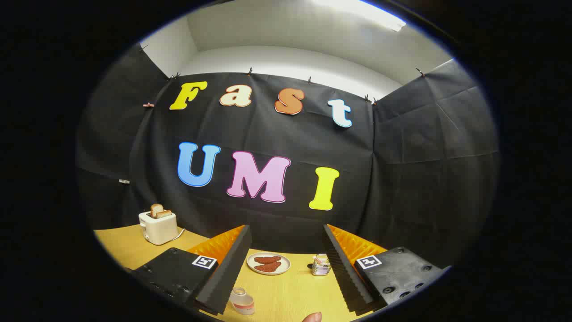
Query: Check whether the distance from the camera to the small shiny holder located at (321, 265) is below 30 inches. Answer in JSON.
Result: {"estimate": true}
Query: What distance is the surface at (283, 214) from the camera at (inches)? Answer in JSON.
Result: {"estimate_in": 32.0}
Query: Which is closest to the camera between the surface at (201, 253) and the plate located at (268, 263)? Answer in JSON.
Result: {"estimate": "surface at (201, 253)"}
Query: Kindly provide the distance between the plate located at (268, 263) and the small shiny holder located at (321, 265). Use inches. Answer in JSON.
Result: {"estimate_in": 9.6}
